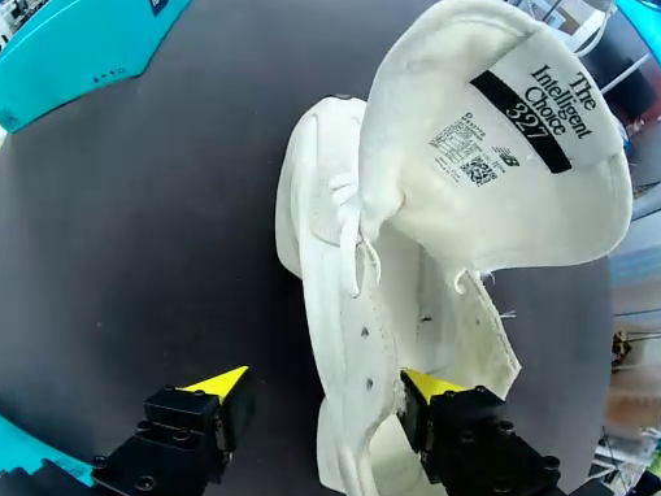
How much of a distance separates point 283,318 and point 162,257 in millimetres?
101

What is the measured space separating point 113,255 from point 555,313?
0.423 m

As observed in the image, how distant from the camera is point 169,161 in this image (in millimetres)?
194

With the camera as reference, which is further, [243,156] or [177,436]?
[243,156]

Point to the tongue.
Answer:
(499,143)

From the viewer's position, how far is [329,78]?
0.785 feet

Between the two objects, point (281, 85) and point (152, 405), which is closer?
point (152, 405)

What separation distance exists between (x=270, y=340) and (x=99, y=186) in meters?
0.208

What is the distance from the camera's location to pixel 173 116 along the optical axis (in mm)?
205

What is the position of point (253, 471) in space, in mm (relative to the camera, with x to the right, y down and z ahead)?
(-56, 163, 146)

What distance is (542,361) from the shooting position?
0.662 feet

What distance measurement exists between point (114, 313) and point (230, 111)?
196mm

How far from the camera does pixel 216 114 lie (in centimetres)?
21.1

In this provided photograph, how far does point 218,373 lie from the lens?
0.532 feet

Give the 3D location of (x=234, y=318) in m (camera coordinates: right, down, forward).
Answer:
(-0.065, 0.047, 0.174)

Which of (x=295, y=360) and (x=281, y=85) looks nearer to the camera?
(x=295, y=360)

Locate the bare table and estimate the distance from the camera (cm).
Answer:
(111, 274), 16.5 cm

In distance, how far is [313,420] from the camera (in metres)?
0.164

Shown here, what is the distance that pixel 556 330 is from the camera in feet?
0.698
